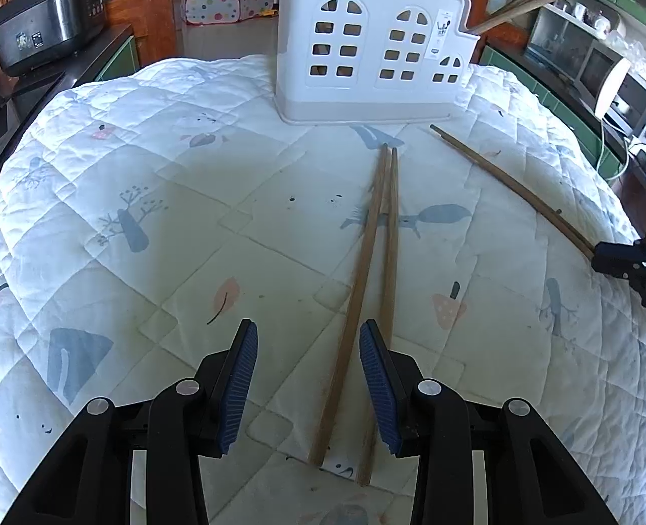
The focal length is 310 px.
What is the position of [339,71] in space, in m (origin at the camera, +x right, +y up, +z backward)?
(0.015, 0.156, -0.221)

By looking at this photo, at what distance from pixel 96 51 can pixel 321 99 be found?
0.64m

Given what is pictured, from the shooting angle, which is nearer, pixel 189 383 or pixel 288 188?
pixel 189 383

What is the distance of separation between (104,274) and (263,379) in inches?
4.56

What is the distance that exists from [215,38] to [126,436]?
342.9 centimetres

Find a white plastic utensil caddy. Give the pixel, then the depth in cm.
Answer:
(371, 60), 21.7 cm

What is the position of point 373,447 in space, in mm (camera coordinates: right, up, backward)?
(25, -88, -128)

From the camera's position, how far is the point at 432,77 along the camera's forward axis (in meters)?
0.25

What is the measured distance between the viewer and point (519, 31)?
921 millimetres

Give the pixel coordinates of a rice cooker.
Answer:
(49, 24)

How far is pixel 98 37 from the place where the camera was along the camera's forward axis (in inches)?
19.88

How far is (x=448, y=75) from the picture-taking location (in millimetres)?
251

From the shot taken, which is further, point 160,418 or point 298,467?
point 298,467

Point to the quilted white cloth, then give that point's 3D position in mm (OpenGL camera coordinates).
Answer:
(144, 226), at (-116, 23, -178)

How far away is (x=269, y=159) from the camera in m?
0.23

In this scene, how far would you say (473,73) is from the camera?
1.314ft

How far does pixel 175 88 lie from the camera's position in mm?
279

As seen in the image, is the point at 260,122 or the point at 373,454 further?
the point at 260,122

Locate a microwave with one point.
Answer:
(618, 85)

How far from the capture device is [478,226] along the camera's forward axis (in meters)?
0.22

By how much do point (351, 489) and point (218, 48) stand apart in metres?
3.07
